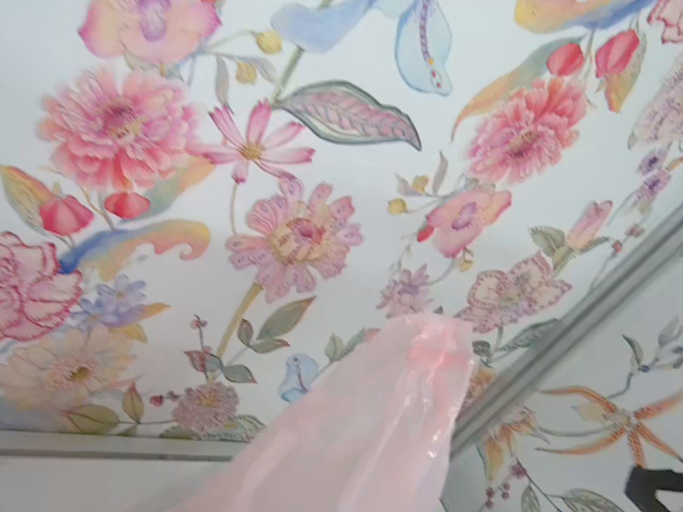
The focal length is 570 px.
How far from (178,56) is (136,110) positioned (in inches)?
1.98

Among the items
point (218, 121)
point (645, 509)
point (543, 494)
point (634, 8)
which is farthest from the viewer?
point (543, 494)

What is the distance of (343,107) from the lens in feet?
1.704

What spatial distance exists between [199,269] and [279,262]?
0.088 metres

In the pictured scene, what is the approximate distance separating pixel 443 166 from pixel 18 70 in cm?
40.1

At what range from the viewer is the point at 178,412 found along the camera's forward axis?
0.681 m

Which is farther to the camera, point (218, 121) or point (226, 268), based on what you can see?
point (226, 268)

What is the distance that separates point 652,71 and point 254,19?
1.410ft

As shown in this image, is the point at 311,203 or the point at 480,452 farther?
the point at 480,452

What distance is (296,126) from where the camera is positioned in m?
0.509

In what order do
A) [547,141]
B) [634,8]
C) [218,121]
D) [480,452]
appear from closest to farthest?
[218,121]
[634,8]
[547,141]
[480,452]

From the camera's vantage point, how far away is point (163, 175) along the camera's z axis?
47.8 cm

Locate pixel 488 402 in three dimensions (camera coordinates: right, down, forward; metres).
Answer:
(0.232, 0.227, 0.948)

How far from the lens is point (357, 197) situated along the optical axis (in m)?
0.593

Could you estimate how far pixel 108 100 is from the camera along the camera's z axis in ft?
1.380

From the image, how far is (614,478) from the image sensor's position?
2.657ft

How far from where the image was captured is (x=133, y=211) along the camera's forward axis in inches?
19.16

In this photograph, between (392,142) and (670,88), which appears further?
(670,88)

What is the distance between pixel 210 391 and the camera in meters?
0.685

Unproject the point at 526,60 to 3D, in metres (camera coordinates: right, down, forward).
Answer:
(0.164, -0.165, 0.570)

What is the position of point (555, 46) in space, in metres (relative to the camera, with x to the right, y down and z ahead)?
(0.191, -0.176, 0.575)

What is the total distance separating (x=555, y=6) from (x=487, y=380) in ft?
1.810

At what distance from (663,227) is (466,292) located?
10.98 inches
